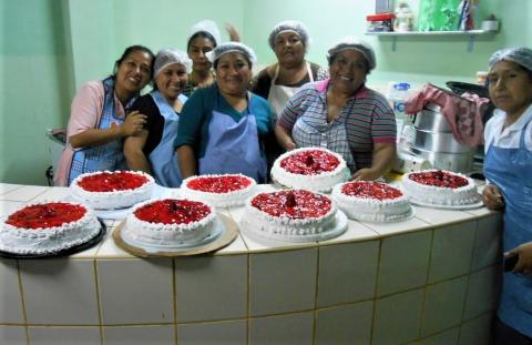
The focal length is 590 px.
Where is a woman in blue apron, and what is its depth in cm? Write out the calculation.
Position in the image: (225, 120)
Edge pixels: (217, 173), (236, 42)
Span in the image = sqrt((236 - 217)^2 + (173 - 42)^2) = 132 px
Actual span ≈ 62.1 cm
Depth = focal length * actual span / span in the image = 590 * 62.1 / 132 = 277.6 cm
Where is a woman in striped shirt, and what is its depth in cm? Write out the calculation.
Position in the image: (343, 113)
Edge pixels: (329, 49), (364, 179)
Span in the image = sqrt((364 - 329)^2 + (179 - 49)^2) = 135 px
Actual span ≈ 61.4 cm
Depth = focal length * actual span / span in the image = 590 * 61.4 / 135 = 268.3 cm
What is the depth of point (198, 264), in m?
1.939
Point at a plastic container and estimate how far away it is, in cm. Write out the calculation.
Position in the image: (399, 99)
Edge pixels: (398, 119), (400, 83)
Span in the image = sqrt((400 - 398)^2 + (119 - 83)^2) = 36 px
Actual span ≈ 21.4 cm
Depth = focal length * actual span / span in the image = 590 * 21.4 / 36 = 350.7 cm
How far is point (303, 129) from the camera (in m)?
2.774
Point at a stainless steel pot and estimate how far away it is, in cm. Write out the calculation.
Position in the image: (447, 160)
Edge pixels: (411, 151), (471, 164)
Span in the image = sqrt((471 - 411)^2 + (164 - 151)^2) = 61 px
Actual span ≈ 29.9 cm
Depth = focal length * actual span / span in the image = 590 * 29.9 / 61 = 289.2 cm
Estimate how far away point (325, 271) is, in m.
2.018
